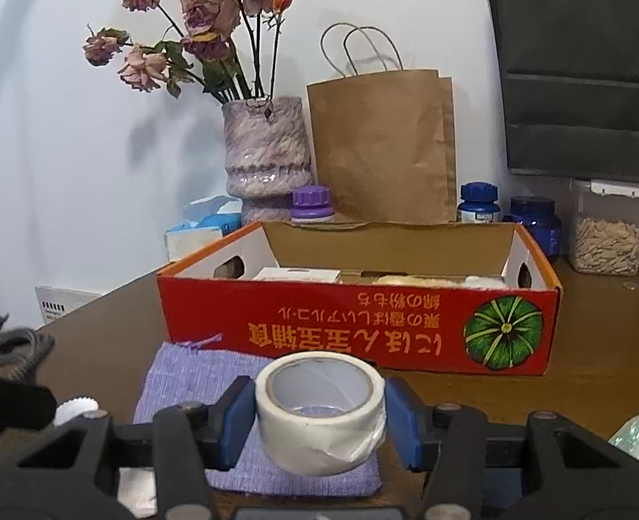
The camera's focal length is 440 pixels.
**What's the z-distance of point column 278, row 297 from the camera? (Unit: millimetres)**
Roughly 334 mm from the viewpoint.

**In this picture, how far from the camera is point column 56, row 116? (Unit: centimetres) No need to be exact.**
About 94 cm.

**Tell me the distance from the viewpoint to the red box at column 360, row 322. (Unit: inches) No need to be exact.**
13 in, roughly.

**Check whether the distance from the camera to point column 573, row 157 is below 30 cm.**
No

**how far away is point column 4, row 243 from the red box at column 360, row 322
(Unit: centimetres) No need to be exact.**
Around 139 cm.

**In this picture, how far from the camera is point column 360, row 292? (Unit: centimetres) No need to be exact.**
Depth: 31 cm.

